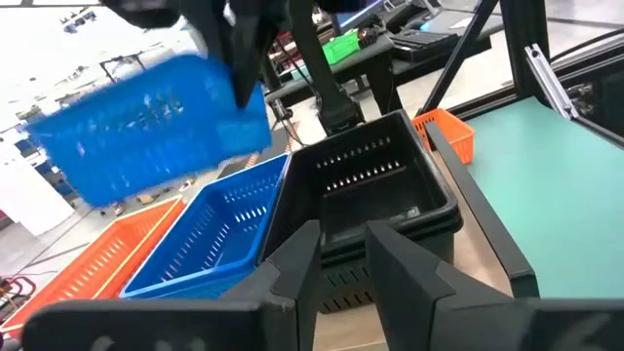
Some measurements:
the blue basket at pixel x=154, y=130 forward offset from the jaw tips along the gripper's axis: 9.4 cm
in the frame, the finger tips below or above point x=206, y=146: Below
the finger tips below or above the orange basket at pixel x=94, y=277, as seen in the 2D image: Above
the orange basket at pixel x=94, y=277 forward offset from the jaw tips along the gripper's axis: 19.3 cm
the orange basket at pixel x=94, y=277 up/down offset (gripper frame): Down by 16.8 cm
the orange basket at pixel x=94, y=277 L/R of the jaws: Left
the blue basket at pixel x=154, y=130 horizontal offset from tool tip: Left by 10.9 cm
